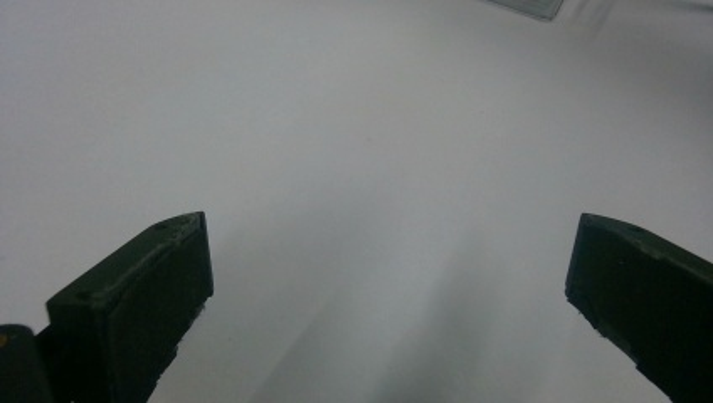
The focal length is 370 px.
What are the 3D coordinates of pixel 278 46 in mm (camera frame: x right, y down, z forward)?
(-53, -106, 248)

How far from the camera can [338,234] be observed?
16.1 centimetres

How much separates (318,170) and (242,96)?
0.073 m

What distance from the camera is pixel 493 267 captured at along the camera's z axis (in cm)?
15.6

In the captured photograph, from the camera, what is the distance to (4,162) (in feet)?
0.568

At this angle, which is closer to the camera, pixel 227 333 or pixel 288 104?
pixel 227 333

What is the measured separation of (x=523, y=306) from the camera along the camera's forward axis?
14.6cm

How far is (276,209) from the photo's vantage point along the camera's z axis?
0.167 metres

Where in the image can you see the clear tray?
[525,5]

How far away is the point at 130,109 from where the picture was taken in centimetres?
20.0

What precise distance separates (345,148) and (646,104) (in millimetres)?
202

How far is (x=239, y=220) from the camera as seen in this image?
0.162m

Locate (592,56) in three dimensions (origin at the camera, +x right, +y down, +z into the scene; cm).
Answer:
(17.4, -10.8, 26.8)

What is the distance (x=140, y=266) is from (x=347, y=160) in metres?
0.132

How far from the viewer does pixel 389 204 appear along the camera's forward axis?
0.567 feet

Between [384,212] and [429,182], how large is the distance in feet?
0.101

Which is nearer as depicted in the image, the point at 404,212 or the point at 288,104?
the point at 404,212

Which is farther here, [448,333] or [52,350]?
[448,333]
